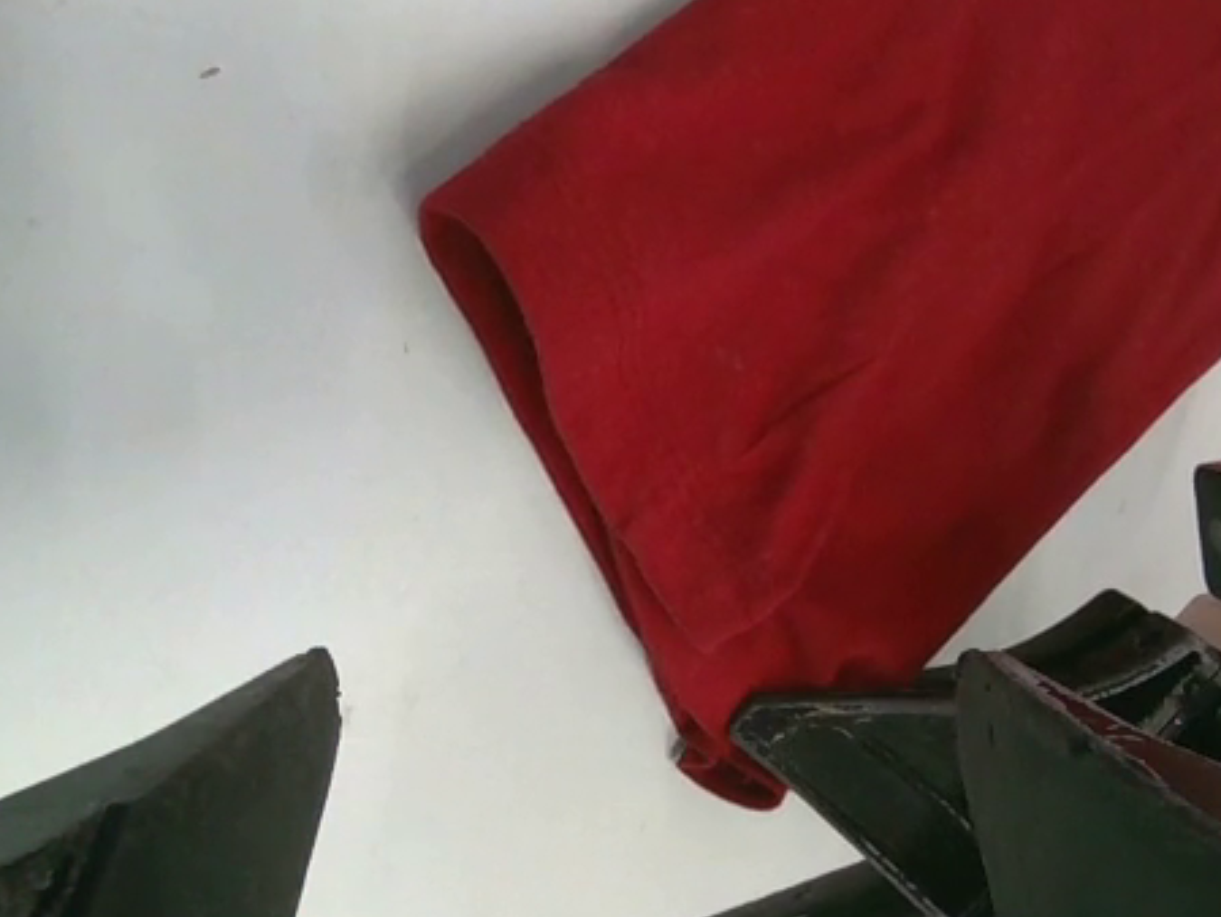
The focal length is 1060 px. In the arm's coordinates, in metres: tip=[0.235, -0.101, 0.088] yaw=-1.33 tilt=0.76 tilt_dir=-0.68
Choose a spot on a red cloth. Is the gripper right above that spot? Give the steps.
Red cloth: pixel (826, 294)
Where the gripper would land: (392, 496)
Gap right in the picture ≈ 0.112 m
Gap up in the picture ≈ 0.026 m
Picture right, in the arm's axes = (cos(yaw), sin(yaw)) = (cos(-1.33), sin(-1.33)) = (0.238, -0.971)
Picture up, in the arm's axes = (-sin(yaw), cos(yaw)) = (0.971, 0.238)
Move = gap right × picture right + gap up × picture up = 0.112 × (0.238, -0.971) + 0.026 × (0.971, 0.238) = (0.052, -0.103) m
Target = tip + move = (0.235, -0.101) + (0.052, -0.103) = (0.287, -0.204) m
Length of the move = √(0.052² + (-0.103)²) = 0.115 m
Lined up (within 0.02 m)? 0.115 ≥ 0.02, so no
